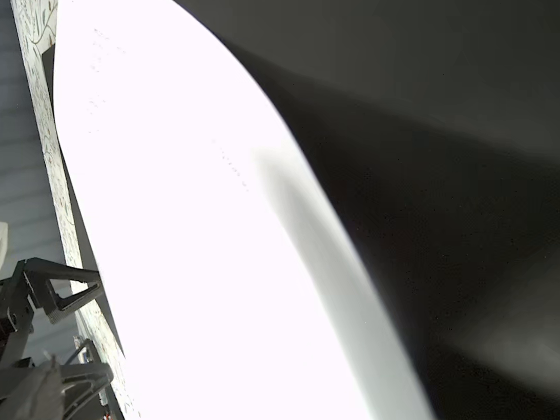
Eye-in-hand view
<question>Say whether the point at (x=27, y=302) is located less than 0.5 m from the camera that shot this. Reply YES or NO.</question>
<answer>YES.</answer>
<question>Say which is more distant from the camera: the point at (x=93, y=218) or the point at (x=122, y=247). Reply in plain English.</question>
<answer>Looking at the point at (x=93, y=218) and the point at (x=122, y=247), the one further back is the point at (x=93, y=218).</answer>
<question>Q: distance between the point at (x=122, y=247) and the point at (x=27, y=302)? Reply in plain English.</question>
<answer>The vector from the point at (x=122, y=247) to the point at (x=27, y=302) has a length of 0.161 m.</answer>
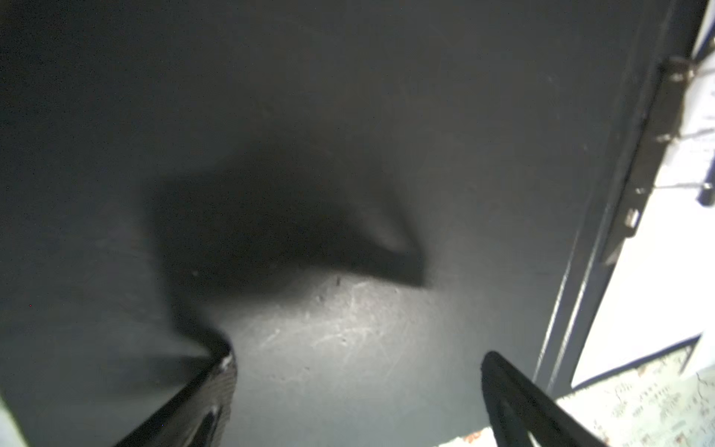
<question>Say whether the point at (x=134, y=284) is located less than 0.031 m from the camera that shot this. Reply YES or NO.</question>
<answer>NO.</answer>
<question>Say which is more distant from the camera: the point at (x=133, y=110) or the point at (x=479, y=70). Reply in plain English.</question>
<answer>Looking at the point at (x=133, y=110) and the point at (x=479, y=70), the one further back is the point at (x=479, y=70).</answer>
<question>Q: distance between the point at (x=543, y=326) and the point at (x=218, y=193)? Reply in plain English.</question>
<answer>The vector from the point at (x=543, y=326) to the point at (x=218, y=193) has a length of 0.183 m.</answer>
